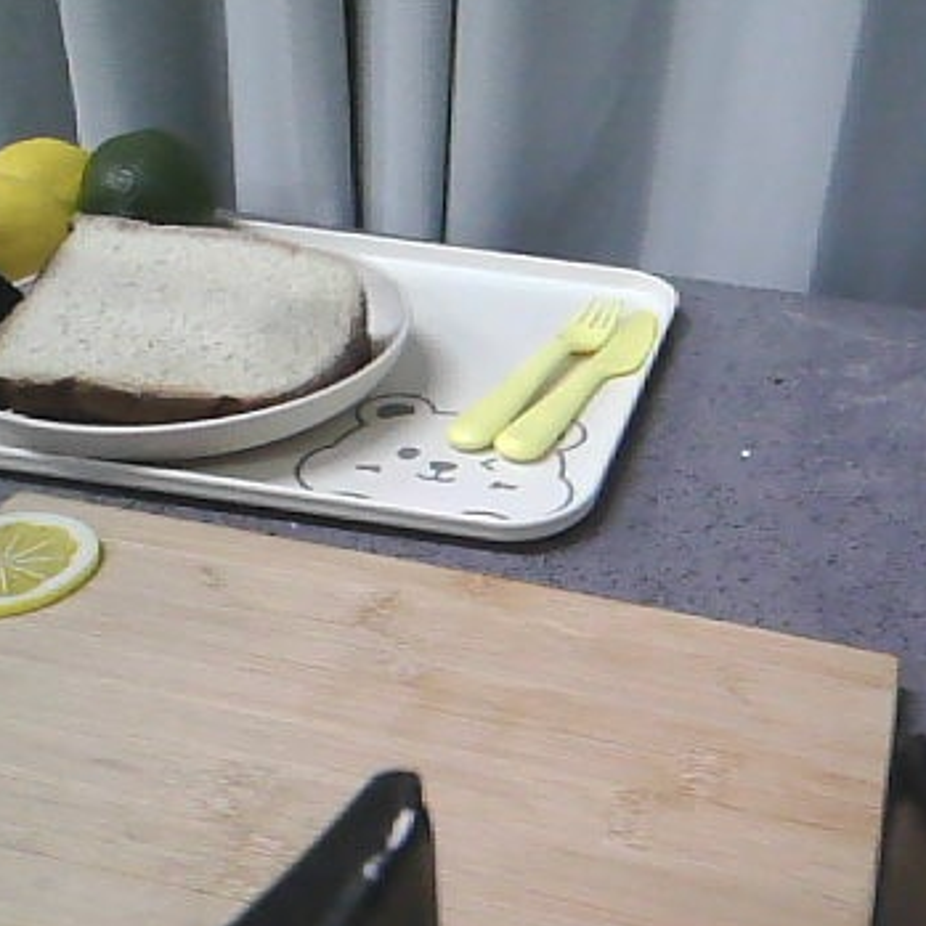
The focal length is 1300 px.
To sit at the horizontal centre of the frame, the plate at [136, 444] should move right.
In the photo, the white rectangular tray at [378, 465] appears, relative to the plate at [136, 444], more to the right.
